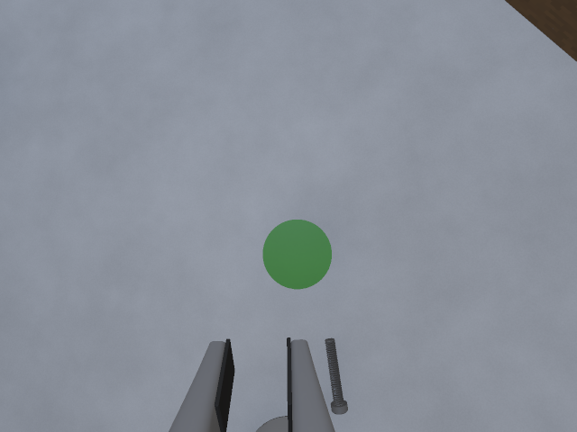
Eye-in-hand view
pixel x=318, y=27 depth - 0.214 m
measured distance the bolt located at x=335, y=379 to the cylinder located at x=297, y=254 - 0.088 m
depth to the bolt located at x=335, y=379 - 0.184 m
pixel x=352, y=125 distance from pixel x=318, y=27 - 0.071 m
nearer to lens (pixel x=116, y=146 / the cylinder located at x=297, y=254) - The cylinder located at x=297, y=254
